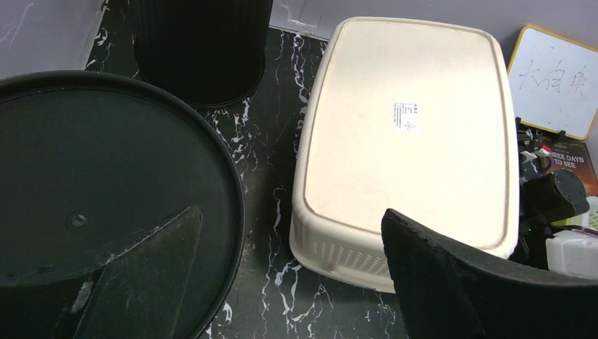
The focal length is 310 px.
Which way is the small sticker located at [405, 116] from the fingertips, left or right, and how far? (Unit: centimeters) -> Right 13.0 centimeters
Which direction, left or right, aligns the end effector with the large container located at [407, 150]? -> Right
What depth does the camera see the large container located at [407, 150] at? (Unit: centimeters) -> 33.1 centimeters
